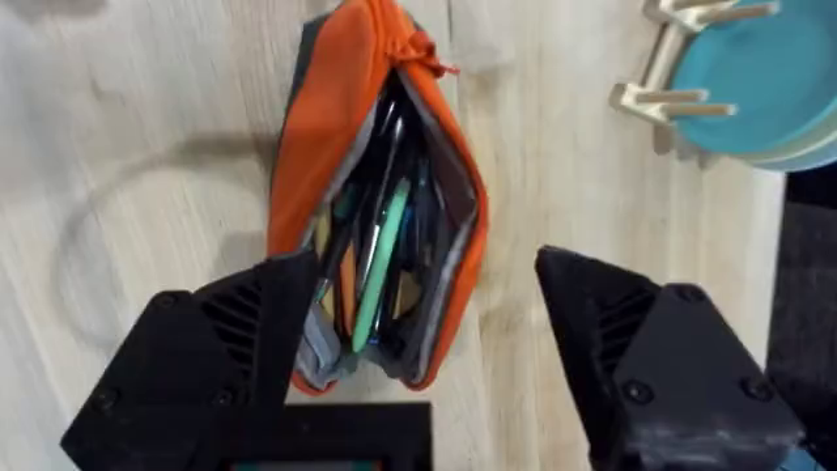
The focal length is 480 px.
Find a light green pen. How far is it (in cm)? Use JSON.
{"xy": [379, 262], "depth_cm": 29.3}
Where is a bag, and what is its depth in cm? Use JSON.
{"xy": [373, 196], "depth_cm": 28.3}
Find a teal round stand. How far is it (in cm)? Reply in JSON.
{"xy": [757, 79], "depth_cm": 31.2}
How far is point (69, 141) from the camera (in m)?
0.264
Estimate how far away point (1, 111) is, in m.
0.252
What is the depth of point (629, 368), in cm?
10.5
